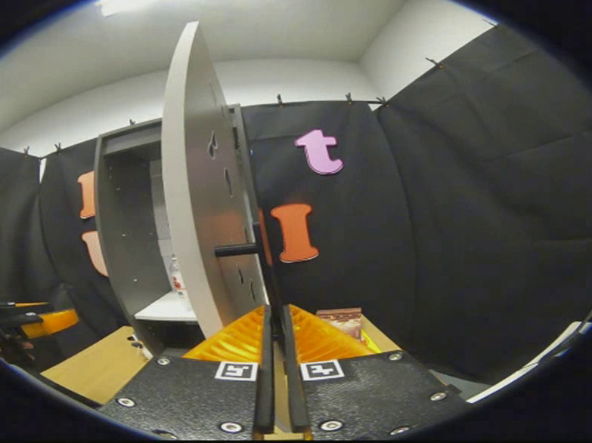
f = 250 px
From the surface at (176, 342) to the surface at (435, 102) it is 158.8 cm.
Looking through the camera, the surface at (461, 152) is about 81.0 cm away.
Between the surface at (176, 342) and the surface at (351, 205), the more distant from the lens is the surface at (351, 205).
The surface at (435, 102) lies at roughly 84.5 cm from the camera.
